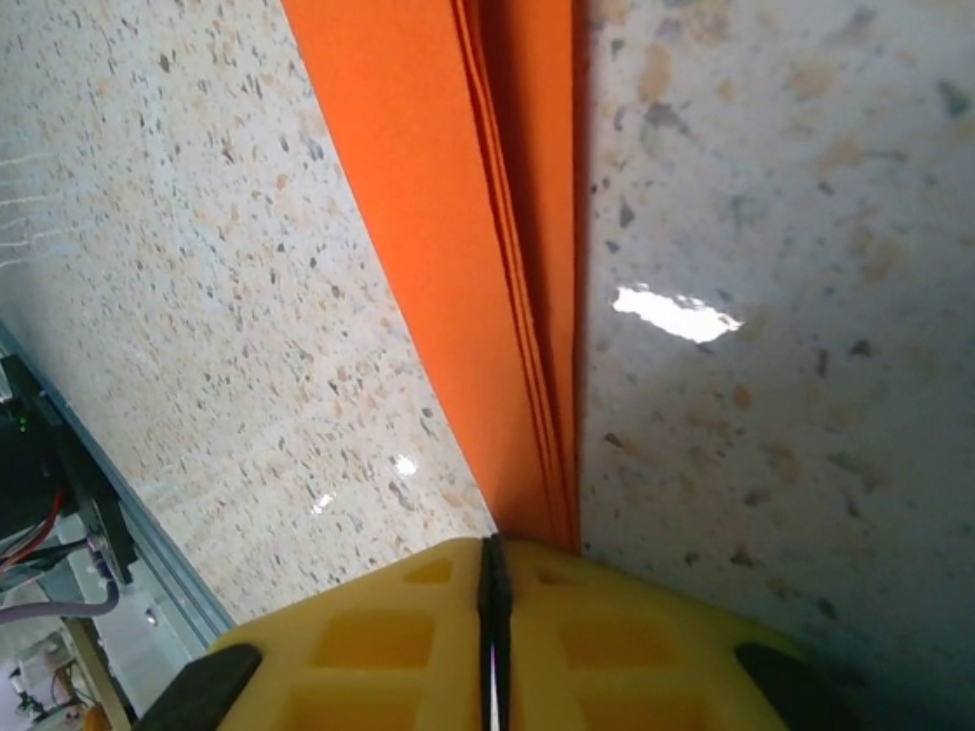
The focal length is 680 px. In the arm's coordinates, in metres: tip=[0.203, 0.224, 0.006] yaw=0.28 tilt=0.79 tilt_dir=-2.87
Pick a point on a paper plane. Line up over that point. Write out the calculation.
Paper plane: pixel (397, 105)
Spot straight below the gripper: (509, 563)
Error right in the image ≈ -0.014 m
Error up in the image ≈ 0.060 m
Image right, in the arm's axes = (cos(yaw), sin(yaw)) = (cos(0.28), sin(0.28)) = (0.961, 0.276)
Image up, in the arm's axes = (-sin(yaw), cos(yaw)) = (-0.276, 0.961)
Move = error right × image right + error up × image up = -0.014 × (0.961, 0.276) + 0.060 × (-0.276, 0.961) = (-0.030, 0.054) m
Goal = tip + move = (0.203, 0.224) + (-0.030, 0.054) = (0.173, 0.278) m
Length of the move = √((-0.030)² + 0.054²) = 0.062 m
Lined up before moving (within 0.02 m)? 0.062 ≥ 0.02, so no
